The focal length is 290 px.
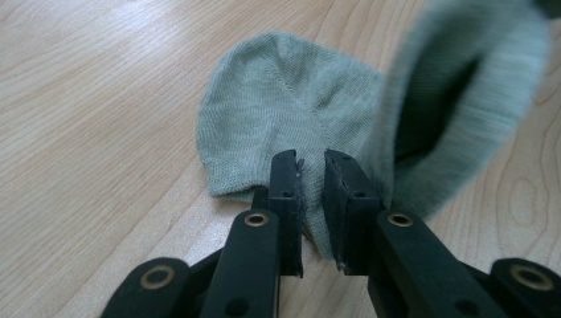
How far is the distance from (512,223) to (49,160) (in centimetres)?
19.5

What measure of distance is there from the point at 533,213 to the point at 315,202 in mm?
103

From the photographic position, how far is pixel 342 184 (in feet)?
0.26

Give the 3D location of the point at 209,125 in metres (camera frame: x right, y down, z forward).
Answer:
(-0.025, -0.012, 0.099)

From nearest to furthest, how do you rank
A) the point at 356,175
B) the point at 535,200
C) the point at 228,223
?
the point at 356,175, the point at 228,223, the point at 535,200

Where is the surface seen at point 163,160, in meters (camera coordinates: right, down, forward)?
(-0.049, 0.001, 0.121)

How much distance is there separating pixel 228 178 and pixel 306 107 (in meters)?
0.05

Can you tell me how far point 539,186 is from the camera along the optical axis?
0.13m

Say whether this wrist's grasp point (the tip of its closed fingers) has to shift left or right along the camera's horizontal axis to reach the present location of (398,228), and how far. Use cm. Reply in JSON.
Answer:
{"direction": "right", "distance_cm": 1.8}

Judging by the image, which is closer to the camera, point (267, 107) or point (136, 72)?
point (267, 107)

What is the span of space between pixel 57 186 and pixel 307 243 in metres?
0.10

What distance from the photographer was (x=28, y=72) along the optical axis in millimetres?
136

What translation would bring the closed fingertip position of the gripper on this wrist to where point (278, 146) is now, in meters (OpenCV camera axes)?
(-0.010, -0.012, -0.007)

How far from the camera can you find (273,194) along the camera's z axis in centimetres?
7.5

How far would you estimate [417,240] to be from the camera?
0.202 ft

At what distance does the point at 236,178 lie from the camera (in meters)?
0.09

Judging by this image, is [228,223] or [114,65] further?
[114,65]

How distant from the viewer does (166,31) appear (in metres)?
0.16

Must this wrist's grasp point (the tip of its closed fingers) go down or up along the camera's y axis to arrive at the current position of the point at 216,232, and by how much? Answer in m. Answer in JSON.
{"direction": "down", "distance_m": 0.020}

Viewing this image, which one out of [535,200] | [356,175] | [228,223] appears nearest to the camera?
[356,175]

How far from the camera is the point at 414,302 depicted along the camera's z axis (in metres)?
0.05

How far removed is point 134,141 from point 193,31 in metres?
0.07

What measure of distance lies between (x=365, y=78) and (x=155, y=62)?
4.17 inches

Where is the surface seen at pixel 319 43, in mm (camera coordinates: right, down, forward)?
(22, -66, 164)

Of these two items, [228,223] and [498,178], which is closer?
[228,223]

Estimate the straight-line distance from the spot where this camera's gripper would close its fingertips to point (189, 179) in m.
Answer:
0.05

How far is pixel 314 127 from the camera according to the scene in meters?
0.12
